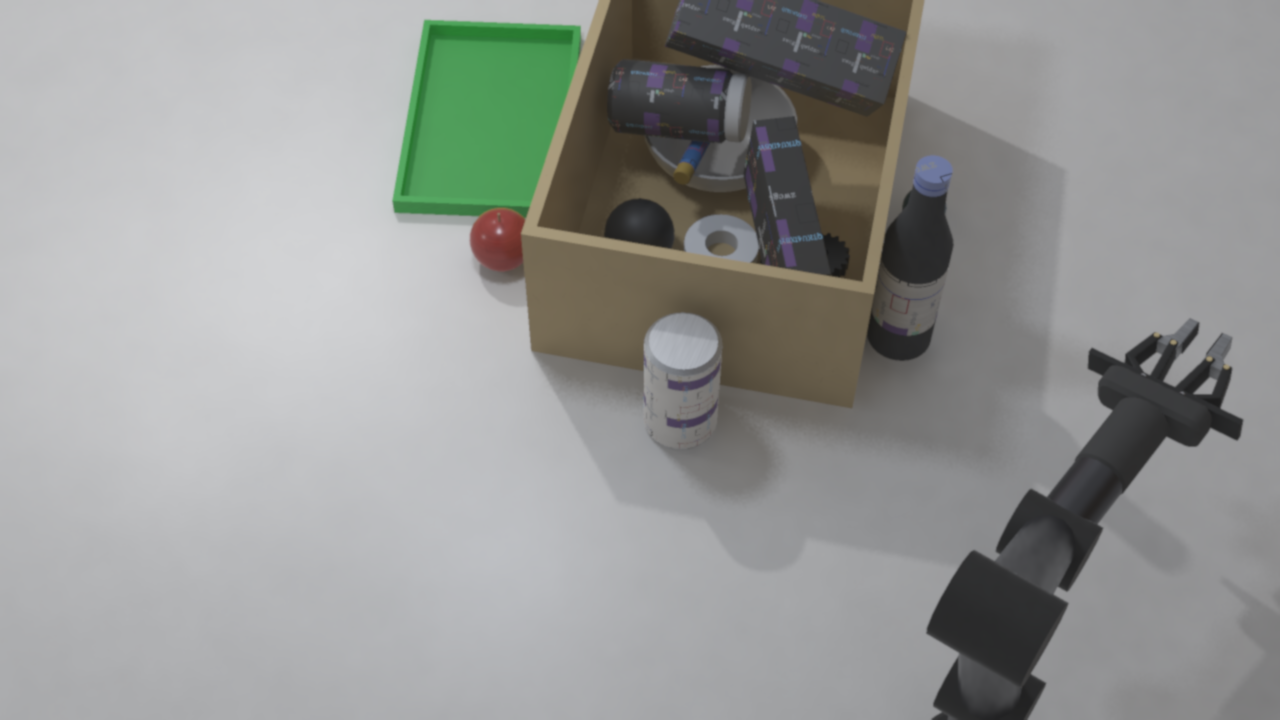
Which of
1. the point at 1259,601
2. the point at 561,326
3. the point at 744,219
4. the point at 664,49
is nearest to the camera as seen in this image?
the point at 1259,601

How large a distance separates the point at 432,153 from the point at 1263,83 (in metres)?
0.865

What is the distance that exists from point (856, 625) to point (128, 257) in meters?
0.777

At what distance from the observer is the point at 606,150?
5.675 feet

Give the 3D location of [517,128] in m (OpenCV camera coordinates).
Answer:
(-0.125, -0.236, 1.747)

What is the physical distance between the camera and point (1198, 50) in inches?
71.59

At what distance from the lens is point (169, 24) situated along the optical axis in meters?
1.836

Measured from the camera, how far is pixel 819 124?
1.751 m

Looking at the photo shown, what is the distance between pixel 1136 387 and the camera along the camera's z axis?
4.493 feet

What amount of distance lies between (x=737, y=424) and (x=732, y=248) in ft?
0.659

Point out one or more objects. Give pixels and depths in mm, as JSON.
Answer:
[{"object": "ball", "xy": [641, 224], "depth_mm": 1592}, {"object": "jar", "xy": [679, 101], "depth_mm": 1607}]

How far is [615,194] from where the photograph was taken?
169.6 cm

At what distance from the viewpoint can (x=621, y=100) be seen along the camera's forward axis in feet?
5.308

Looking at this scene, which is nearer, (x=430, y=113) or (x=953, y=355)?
(x=953, y=355)

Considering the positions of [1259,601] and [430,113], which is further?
[430,113]

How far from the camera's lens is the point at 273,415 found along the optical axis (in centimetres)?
154.7

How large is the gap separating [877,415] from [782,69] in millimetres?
328

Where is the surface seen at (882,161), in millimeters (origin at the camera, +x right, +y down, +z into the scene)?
(243, -199, 1722)
